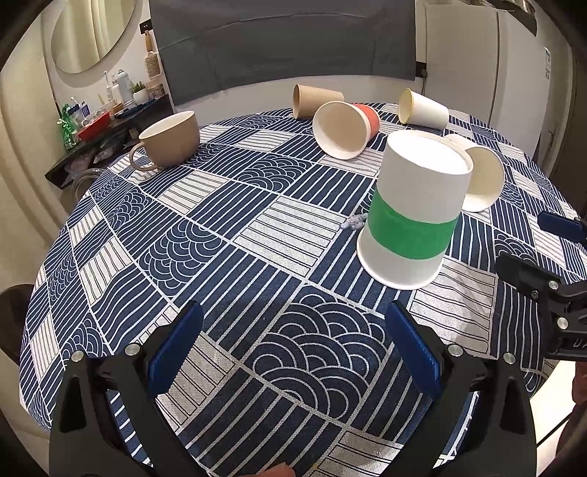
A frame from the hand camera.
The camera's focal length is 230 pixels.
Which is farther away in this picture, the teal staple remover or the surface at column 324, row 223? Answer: I'd need a view that shows the teal staple remover, and this one doesn't.
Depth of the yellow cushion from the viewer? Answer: This photo doesn't show any yellow cushion.
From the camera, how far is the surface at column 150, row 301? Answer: Looking through the camera, the surface at column 150, row 301 is about 6.2 inches away.
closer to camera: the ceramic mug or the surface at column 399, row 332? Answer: Between the ceramic mug and the surface at column 399, row 332, the one more in the foreground is the surface at column 399, row 332.
